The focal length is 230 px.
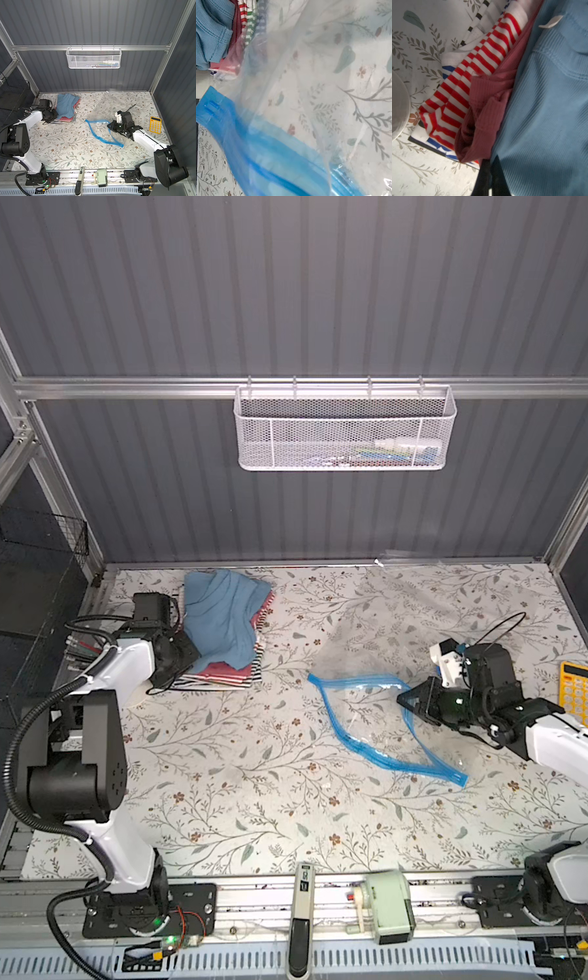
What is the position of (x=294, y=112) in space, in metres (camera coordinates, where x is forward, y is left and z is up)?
(0.301, -0.002, -0.018)

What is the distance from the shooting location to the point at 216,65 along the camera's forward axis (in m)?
0.404

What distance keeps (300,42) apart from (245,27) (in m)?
0.116

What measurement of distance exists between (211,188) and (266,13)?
0.408m

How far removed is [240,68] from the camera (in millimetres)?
408

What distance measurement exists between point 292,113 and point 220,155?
29.0 cm

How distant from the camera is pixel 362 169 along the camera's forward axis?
0.205m

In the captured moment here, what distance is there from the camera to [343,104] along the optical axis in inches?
9.00

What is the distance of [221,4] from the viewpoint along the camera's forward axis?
0.358 m

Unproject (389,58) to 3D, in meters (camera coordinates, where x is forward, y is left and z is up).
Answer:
(0.184, -0.081, 0.031)

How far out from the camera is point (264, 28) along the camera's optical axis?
0.373 meters

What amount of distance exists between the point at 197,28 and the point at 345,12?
24.5 cm

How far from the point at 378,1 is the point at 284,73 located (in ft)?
0.534

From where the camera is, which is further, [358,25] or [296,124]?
[296,124]

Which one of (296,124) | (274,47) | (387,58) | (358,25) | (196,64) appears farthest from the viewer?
(196,64)

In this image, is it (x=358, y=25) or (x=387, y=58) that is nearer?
(x=387, y=58)

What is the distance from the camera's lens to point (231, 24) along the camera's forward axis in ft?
1.219

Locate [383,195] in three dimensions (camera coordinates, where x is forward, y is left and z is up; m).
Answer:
(0.185, -0.077, -0.078)

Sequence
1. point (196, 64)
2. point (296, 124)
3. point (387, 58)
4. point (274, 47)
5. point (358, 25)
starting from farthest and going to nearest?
1. point (196, 64)
2. point (274, 47)
3. point (296, 124)
4. point (358, 25)
5. point (387, 58)

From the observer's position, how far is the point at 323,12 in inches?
10.20

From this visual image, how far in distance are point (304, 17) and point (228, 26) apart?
13.5cm

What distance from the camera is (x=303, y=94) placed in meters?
0.285
